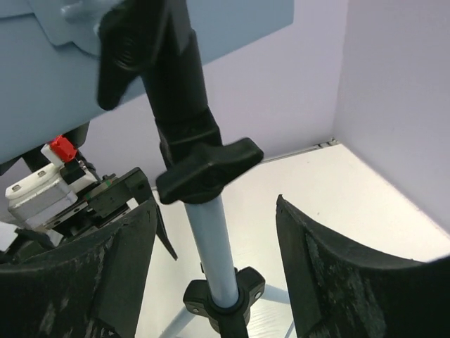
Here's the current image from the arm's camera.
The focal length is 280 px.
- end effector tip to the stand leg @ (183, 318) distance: 6 inches
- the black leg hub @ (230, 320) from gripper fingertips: 4 inches
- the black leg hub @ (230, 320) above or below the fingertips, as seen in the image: below
